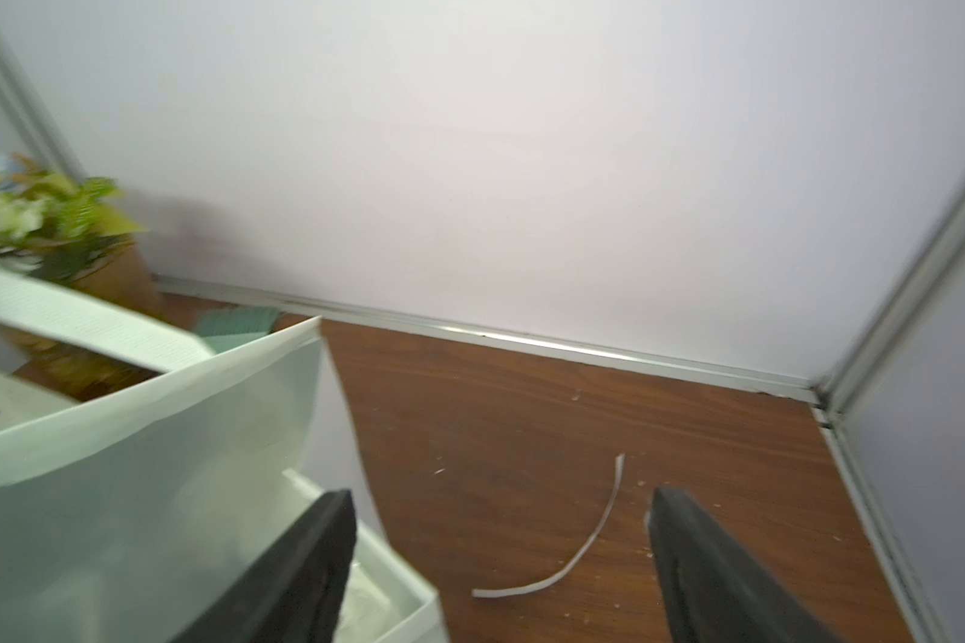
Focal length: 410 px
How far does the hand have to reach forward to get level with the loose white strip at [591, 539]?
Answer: 200 millimetres from the fingertips.
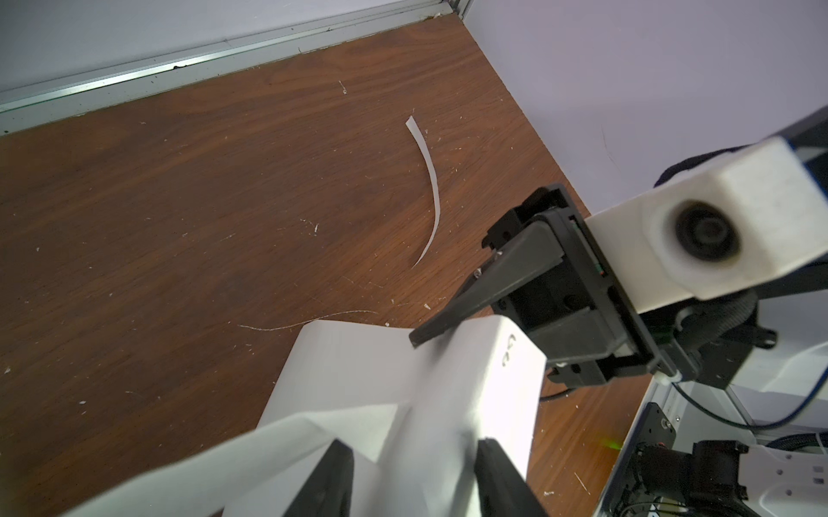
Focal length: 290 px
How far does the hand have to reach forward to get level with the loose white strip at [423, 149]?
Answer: 405 millimetres from the fingertips.
